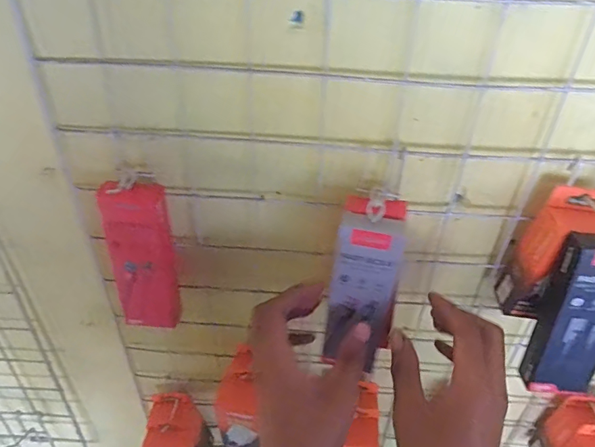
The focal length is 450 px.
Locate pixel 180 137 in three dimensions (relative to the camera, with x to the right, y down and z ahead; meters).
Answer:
(-0.099, -0.072, 0.382)

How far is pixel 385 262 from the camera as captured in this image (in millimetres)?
356

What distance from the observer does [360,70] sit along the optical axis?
13.36 inches

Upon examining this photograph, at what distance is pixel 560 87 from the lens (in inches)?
12.86

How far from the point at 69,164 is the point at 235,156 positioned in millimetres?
153

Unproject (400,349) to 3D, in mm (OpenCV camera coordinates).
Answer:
(81, 98, 354)

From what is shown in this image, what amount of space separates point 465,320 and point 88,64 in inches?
13.58

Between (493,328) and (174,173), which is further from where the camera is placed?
(174,173)

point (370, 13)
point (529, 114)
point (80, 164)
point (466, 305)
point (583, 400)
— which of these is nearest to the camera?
point (370, 13)

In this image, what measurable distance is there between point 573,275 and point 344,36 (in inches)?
9.57

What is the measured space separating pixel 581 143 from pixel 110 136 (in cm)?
38.8

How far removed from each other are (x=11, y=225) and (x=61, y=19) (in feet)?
0.80

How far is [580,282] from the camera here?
1.115 ft

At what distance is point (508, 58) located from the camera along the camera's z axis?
33.3 cm

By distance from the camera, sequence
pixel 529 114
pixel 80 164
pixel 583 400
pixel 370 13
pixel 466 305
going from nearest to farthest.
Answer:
pixel 370 13, pixel 529 114, pixel 80 164, pixel 466 305, pixel 583 400

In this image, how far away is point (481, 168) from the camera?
0.39m

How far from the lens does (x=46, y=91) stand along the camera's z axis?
0.37m

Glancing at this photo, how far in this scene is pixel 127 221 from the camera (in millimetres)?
394

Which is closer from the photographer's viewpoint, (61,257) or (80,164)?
(80,164)

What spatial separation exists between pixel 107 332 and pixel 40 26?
0.39m

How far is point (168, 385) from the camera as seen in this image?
1.944 feet

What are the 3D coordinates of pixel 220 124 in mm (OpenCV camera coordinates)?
(-63, -81, 371)

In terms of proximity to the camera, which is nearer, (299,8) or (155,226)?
(299,8)
